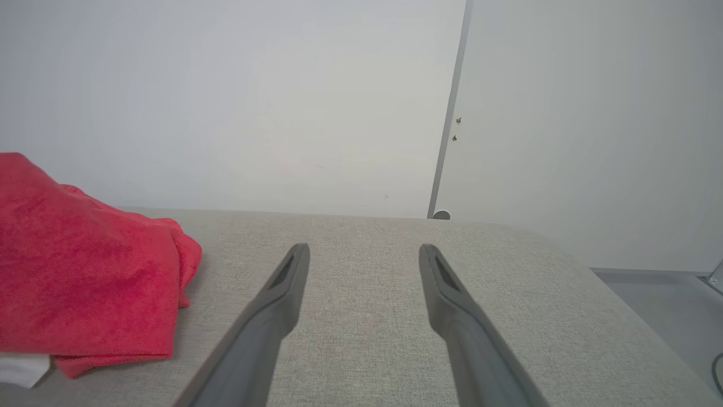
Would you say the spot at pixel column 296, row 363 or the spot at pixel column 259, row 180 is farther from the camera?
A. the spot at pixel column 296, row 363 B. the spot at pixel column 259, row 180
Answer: B
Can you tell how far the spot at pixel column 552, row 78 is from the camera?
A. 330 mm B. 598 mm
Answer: B
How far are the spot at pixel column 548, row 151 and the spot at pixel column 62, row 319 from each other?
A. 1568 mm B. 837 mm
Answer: B
